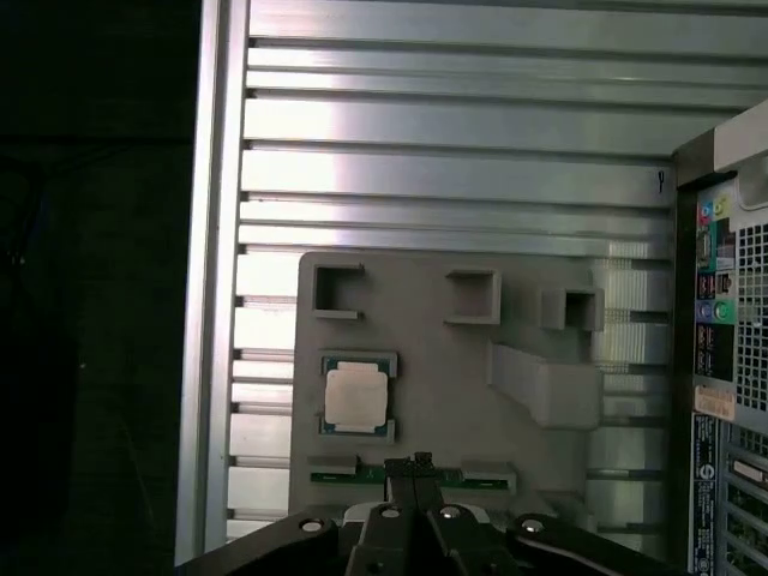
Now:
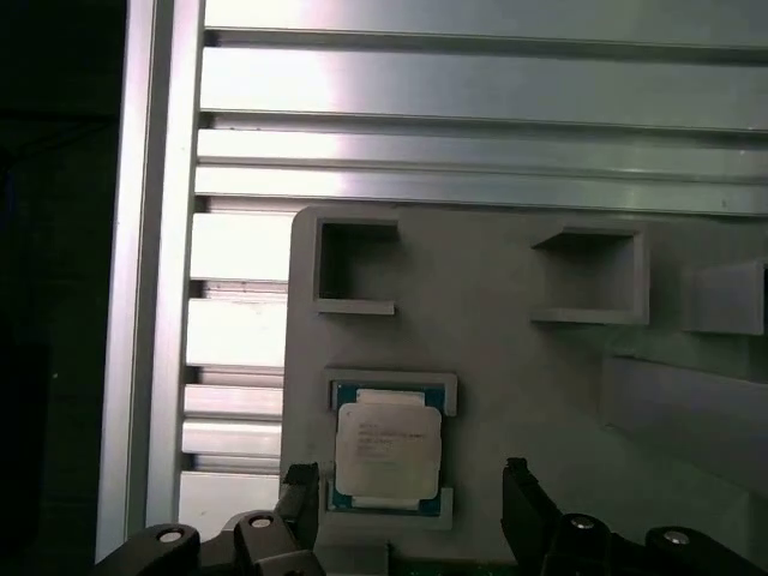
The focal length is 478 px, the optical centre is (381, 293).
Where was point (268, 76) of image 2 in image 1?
[283, 168]
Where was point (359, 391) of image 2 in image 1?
[339, 363]
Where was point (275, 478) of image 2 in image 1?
[289, 417]
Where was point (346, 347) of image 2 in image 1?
[332, 337]
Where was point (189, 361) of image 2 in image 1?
[235, 346]
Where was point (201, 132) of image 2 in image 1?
[241, 204]
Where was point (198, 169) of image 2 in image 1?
[240, 227]
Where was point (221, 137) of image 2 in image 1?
[254, 206]
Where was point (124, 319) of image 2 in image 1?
[195, 320]
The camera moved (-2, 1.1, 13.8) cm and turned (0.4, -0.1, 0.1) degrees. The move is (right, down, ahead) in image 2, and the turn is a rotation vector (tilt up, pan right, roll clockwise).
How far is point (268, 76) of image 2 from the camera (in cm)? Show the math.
Same point in image 1: (283, 168)
Lens distortion: small
Without the rotation = (283, 168) rotated by (-0.4, 0.1, -0.1) degrees = (284, 172)
Parallax in y = 172 - 76 = 96 px
Pixels from centre = 172 - 293 = -121 px
Depth = (focal length · move down - pixels from centre · move ahead) / parallax = (478 · 1.1 - (-121) · 13.8) / 96 = (525.8 - (-1669.8)) / 96 = 2195.6 / 96 = 22.9 cm
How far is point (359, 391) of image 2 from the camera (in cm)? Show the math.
Same point in image 1: (339, 363)
Lens distortion: small
Without the rotation = (339, 363) rotated by (-0.4, 0.1, -0.1) degrees = (340, 366)
Parallax in y = 366 - 391 = -25 px
Pixels from centre = 366 - 293 = 73 px
Depth = (focal length · move down - pixels from centre · move ahead) / parallax = (478 · 1.1 - 73 · 13.8) / (-25) = (525.8 - 1007.4) / (-25) = -481.6 / (-25) = 19.3 cm
